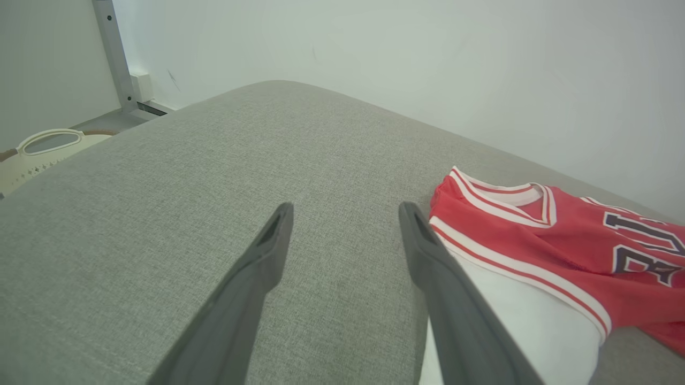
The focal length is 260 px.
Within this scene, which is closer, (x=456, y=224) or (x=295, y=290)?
(x=295, y=290)

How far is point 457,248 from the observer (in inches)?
7.99

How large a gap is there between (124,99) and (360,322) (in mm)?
938

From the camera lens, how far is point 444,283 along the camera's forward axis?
7.4cm

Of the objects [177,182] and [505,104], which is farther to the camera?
[505,104]

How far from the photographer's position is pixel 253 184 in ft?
0.79

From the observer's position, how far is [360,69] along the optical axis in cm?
61.1

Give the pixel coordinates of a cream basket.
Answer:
(48, 146)

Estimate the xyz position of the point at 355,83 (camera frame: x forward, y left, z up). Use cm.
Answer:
(63.2, -2.8, 29.4)

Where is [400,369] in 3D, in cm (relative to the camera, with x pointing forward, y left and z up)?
(16.0, -3.5, -10.4)

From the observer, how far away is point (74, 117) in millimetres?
634

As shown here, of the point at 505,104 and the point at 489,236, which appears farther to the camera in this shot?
the point at 505,104

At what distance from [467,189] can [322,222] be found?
0.435 feet

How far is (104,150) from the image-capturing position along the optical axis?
25.2 cm

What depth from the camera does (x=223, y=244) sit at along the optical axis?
19.5 cm

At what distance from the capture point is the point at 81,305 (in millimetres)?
155

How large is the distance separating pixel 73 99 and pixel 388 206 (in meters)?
0.86

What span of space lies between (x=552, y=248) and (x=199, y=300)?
0.861 feet
